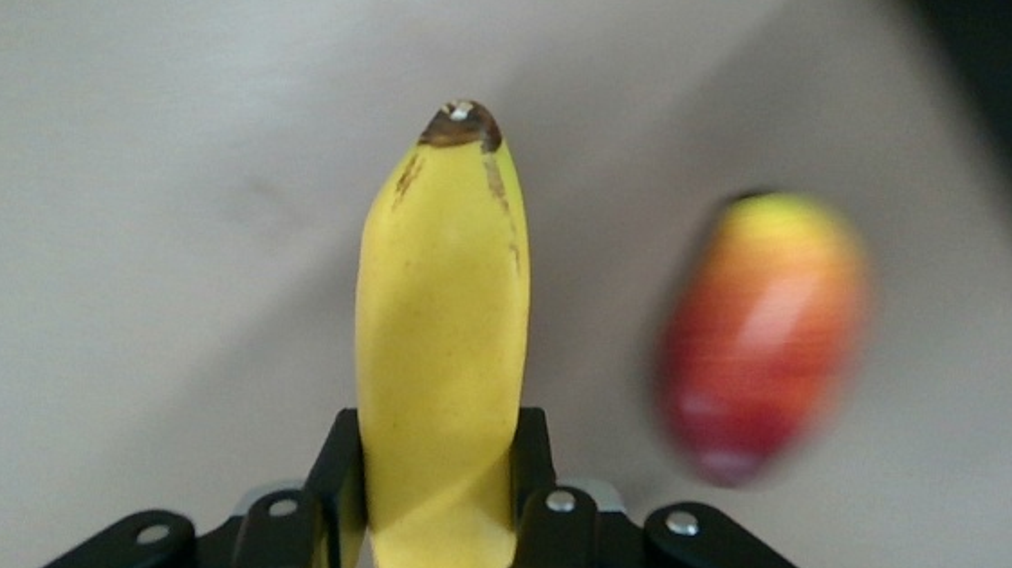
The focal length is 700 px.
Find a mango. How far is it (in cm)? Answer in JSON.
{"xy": [760, 334], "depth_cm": 26.4}
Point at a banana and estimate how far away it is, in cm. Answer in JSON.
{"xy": [441, 323], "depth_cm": 14.1}
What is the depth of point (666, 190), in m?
0.303
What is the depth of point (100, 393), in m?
0.293
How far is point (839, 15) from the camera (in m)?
0.296
